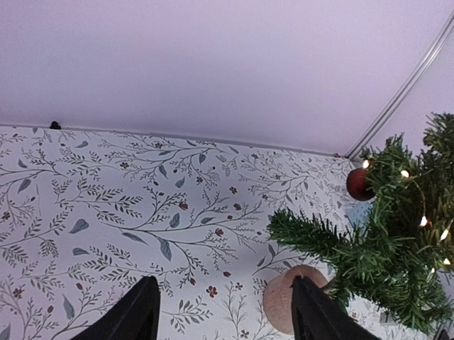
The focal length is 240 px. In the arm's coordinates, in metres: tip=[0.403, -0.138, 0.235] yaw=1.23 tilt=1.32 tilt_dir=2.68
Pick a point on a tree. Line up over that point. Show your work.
Tree: pixel (406, 262)
Where the gripper would land: (147, 338)
Gap right in the image ≈ 0.193 m
Gap up in the image ≈ 0.036 m
Image right, in the arm's axes = (cos(yaw), sin(yaw)) = (cos(1.23), sin(1.23)) = (0.334, 0.942)
Image up, in the arm's axes = (-sin(yaw), cos(yaw)) = (-0.942, 0.334)
Move = gap right × image right + gap up × image up = 0.193 × (0.334, 0.942) + 0.036 × (-0.942, 0.334) = (0.031, 0.194) m
Target = tip + move = (0.403, -0.138) + (0.031, 0.194) = (0.434, 0.056) m
Length of the move = √(0.031² + 0.194²) = 0.196 m
Already lined up (within 0.02 m)? 0.196 ≥ 0.02, so no
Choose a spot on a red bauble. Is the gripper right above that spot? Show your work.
Red bauble: pixel (358, 188)
Where the gripper would land: (147, 338)
Gap right in the image ≈ 0.205 m
Gap up in the image ≈ 0.161 m
Image right, in the arm's axes = (cos(yaw), sin(yaw)) = (cos(1.23), sin(1.23)) = (0.334, 0.942)
Image up, in the arm's axes = (-sin(yaw), cos(yaw)) = (-0.942, 0.334)
Move = gap right × image right + gap up × image up = 0.205 × (0.334, 0.942) + 0.161 × (-0.942, 0.334) = (-0.083, 0.247) m
Target = tip + move = (0.403, -0.138) + (-0.083, 0.247) = (0.320, 0.109) m
Length of the move = √((-0.083)² + 0.247²) = 0.261 m
Lined up (within 0.02 m)? 0.261 ≥ 0.02, so no
